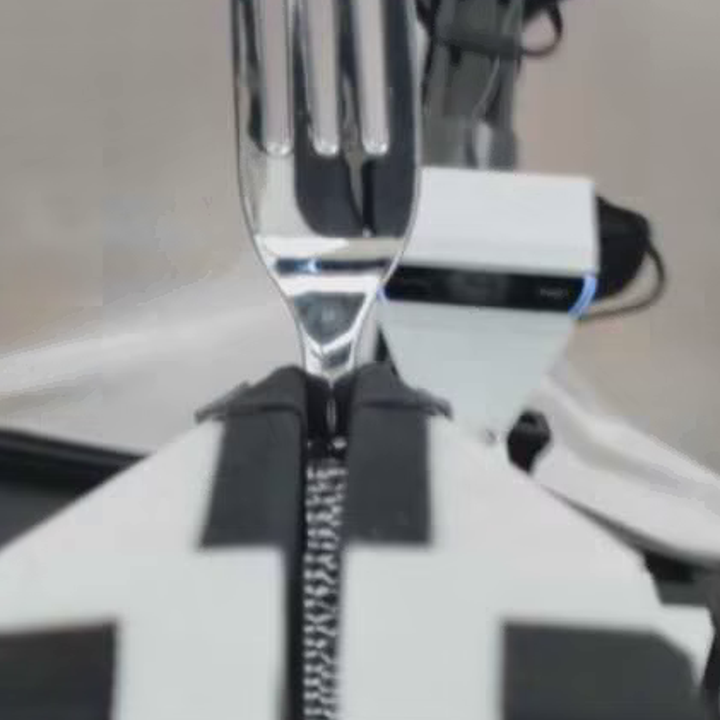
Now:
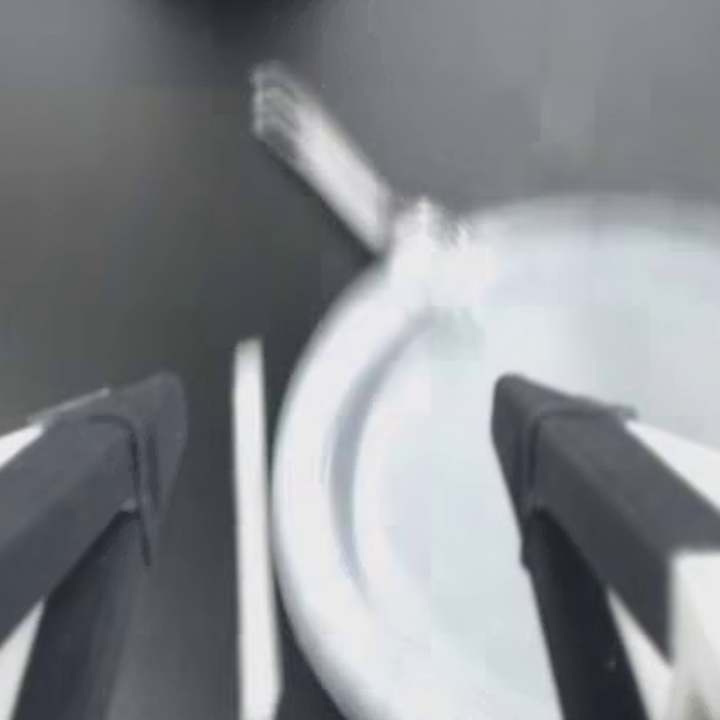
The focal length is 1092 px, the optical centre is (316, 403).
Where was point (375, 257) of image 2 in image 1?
out of view
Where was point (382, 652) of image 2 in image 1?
out of view
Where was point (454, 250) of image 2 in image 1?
out of view
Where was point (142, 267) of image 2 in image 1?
out of view
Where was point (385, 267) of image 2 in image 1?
out of view
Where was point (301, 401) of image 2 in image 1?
out of view
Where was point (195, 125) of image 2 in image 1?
out of view
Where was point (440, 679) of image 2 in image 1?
out of view
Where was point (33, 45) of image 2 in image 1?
out of view
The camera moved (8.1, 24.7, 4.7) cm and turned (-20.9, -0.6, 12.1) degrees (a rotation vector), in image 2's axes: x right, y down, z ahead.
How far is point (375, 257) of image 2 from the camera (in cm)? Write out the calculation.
Match in image 1: out of view, so can't triangulate
Estimated depth ≈ 44.4 cm
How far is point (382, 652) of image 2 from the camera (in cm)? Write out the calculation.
Match in image 1: out of view, so can't triangulate
Estimated depth ≈ 34.2 cm
